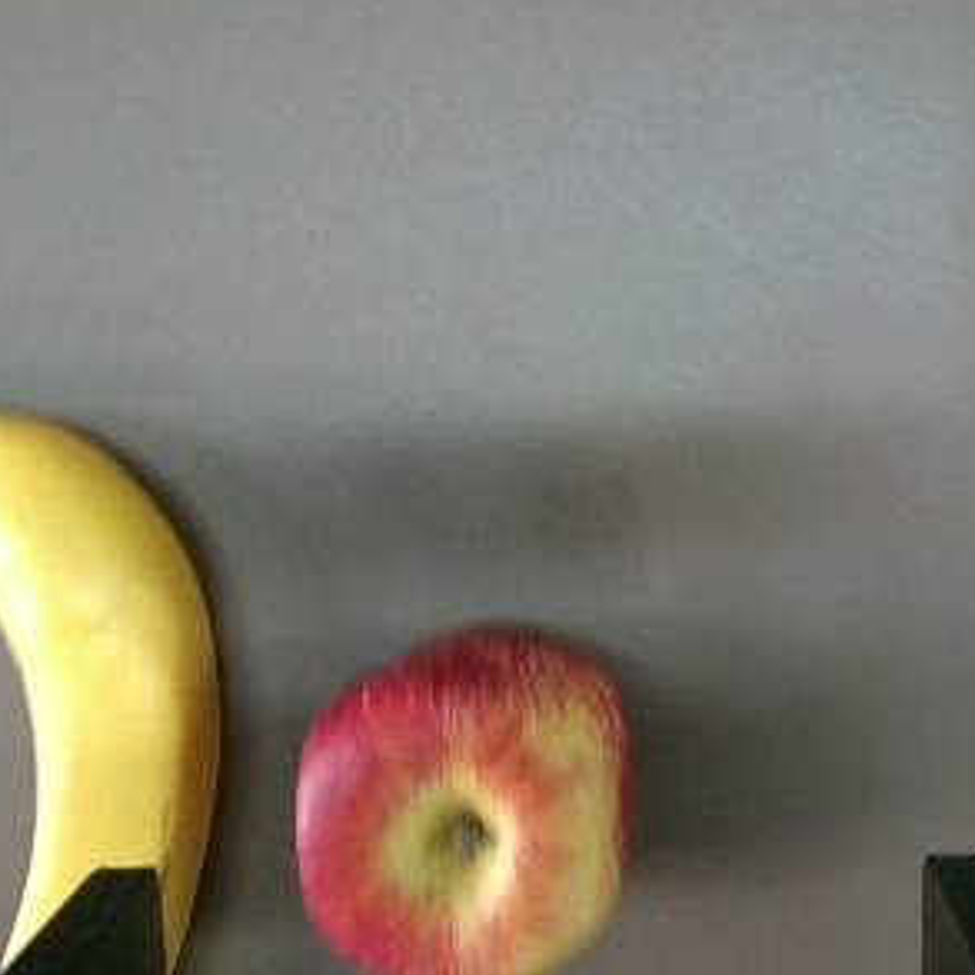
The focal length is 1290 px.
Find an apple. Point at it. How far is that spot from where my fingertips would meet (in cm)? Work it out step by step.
Where the fingertips would meet: pixel (551, 891), depth ≈ 16.4 cm
Apple: pixel (464, 780), depth ≈ 25.4 cm
Ahead = object depth - fingertip depth = 25.4 - 16.4 = 9.0 cm
Right of the fingertips ≈ -2.3 cm
Down from the fingertips ≈ 1.2 cm
Straight-line distance = √(ahead² + right² + down²) = √(9.0² + (-2.3)² + 1.2²) = 9.4 cm
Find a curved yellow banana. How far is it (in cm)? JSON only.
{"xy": [78, 564], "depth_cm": 27.6}
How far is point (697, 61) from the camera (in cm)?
29.5
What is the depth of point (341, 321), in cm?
29.9
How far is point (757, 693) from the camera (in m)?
0.307
